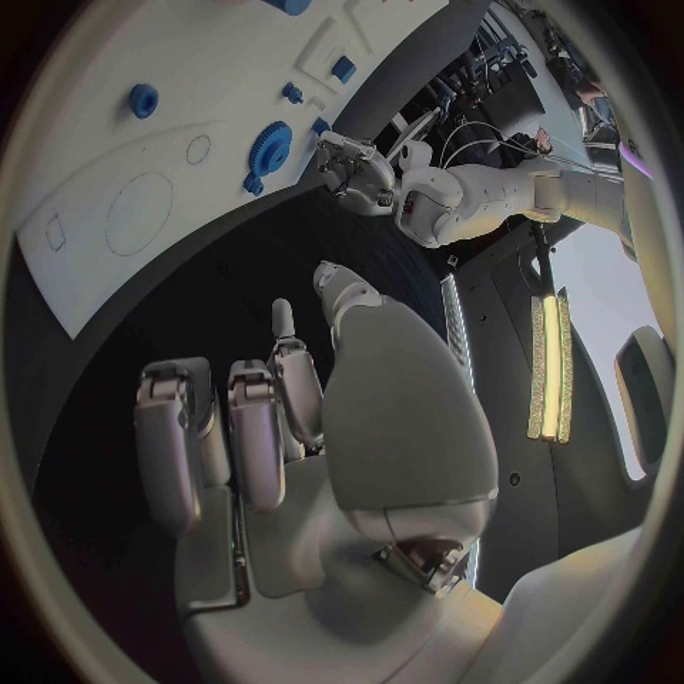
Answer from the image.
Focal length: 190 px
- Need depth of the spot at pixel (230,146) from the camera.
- Looks like 13.3 centimeters.
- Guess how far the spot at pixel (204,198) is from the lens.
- Roughly 15.9 centimeters.
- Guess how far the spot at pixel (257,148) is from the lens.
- About 16.1 centimeters.
